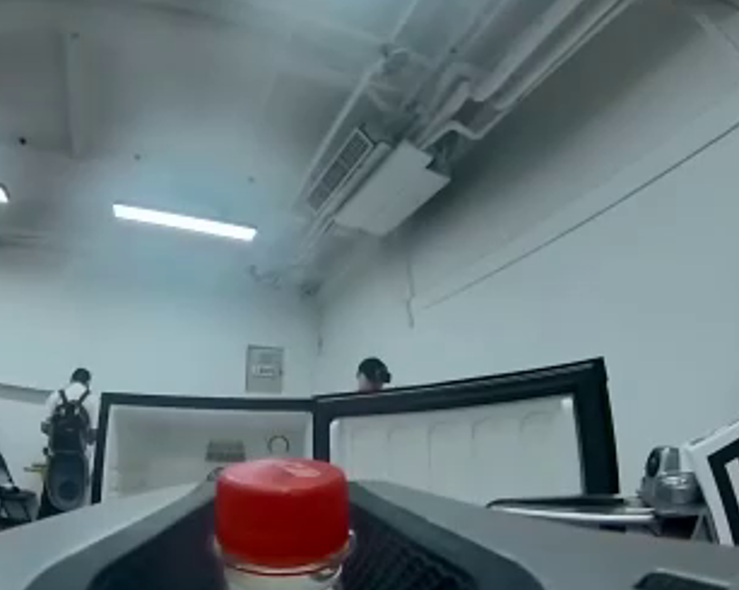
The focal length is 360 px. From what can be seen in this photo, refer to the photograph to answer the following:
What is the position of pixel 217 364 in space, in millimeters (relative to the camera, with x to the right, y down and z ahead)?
(-1728, 817, 3883)

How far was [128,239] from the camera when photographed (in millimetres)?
3559

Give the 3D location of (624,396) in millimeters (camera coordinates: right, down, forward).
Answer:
(1264, 476, 1640)

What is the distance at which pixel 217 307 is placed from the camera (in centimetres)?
409.3

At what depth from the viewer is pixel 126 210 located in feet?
7.887

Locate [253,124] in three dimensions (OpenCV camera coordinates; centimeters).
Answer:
(-88.2, -139.0, 265.8)

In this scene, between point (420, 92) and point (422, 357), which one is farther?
point (422, 357)

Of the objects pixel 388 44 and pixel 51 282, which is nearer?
pixel 388 44

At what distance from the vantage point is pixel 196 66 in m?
2.088

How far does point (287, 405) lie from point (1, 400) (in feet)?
13.197

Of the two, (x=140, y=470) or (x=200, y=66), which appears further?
(x=200, y=66)

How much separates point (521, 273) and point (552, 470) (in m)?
2.063

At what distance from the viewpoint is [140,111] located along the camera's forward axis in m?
2.301

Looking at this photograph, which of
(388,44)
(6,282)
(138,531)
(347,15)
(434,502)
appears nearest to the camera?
(138,531)

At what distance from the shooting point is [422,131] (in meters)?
2.293

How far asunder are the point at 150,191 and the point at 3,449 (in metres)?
3.058

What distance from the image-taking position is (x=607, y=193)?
6.024 feet

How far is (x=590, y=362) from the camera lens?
40.7cm

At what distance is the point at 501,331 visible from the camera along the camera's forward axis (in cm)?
235.6

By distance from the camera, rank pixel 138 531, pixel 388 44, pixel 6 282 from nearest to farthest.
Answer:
pixel 138 531 → pixel 388 44 → pixel 6 282

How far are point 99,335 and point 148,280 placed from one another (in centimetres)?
85.9

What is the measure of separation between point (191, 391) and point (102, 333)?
1.192 meters

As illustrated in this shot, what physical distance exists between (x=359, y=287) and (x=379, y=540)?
12.761 feet
